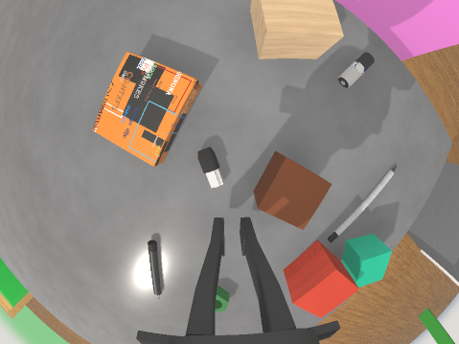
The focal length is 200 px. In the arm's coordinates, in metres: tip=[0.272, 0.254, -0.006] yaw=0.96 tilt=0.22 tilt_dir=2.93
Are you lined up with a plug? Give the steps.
Plug: pixel (210, 167)
Spot straight below the gripper: (232, 216)
Offset right in the image ≈ -0.020 m
Offset up in the image ≈ 0.052 m
Image right, in the arm's axes = (cos(yaw), sin(yaw)) = (cos(0.96), sin(0.96)) = (0.574, 0.819)
Image up, in the arm's axes = (-sin(yaw), cos(yaw)) = (-0.819, 0.574)
Move = offset right * image right + offset up * image up = -0.020 * (0.574, 0.819) + 0.052 * (-0.819, 0.574) = (-0.054, 0.013) m
Goal = tip + move = (0.272, 0.254) + (-0.054, 0.013) = (0.218, 0.267) m
Distance to move = sqrt((-0.054)^2 + 0.013^2) = 0.056 m
Lined up (within 0.02 m)? 0.056 >= 0.02, so no
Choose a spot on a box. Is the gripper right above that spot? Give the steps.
Box: pixel (146, 107)
Spot straight below the gripper: (232, 216)
Offset right in the image ≈ -0.073 m
Offset up in the image ≈ 0.105 m
Image right, in the arm's axes = (cos(yaw), sin(yaw)) = (cos(0.96), sin(0.96)) = (0.574, 0.819)
Image up, in the arm's axes = (-sin(yaw), cos(yaw)) = (-0.819, 0.574)
Move = offset right * image right + offset up * image up = -0.073 * (0.574, 0.819) + 0.105 * (-0.819, 0.574) = (-0.128, 0.000) m
Goal = tip + move = (0.272, 0.254) + (-0.128, 0.000) = (0.144, 0.254) m
Distance to move = sqrt((-0.128)^2 + 0.000^2) = 0.128 m
Lined up (within 0.02 m)? 0.128 >= 0.02, so no
